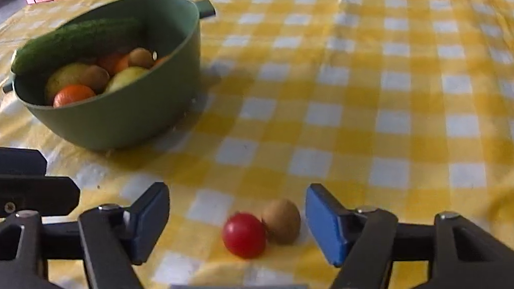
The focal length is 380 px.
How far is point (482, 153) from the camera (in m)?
0.26
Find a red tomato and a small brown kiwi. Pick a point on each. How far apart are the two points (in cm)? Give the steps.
Red tomato: at (243, 234), depth ≈ 23.2 cm
Small brown kiwi: at (281, 221), depth ≈ 23.4 cm
Difference in the image plane ≈ 2.6 cm
Depth difference = 23.4 - 23.2 = 0.2 cm
Straight-line distance = √(difference in the image plane² + depth difference²) = √(2.6² + 0.2²) = 2.6 cm
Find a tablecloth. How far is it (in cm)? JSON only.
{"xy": [446, 115], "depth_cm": 29.8}
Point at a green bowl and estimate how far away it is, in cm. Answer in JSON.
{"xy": [123, 125], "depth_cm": 30.1}
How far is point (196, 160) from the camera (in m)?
0.32
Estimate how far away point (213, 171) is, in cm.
30.4
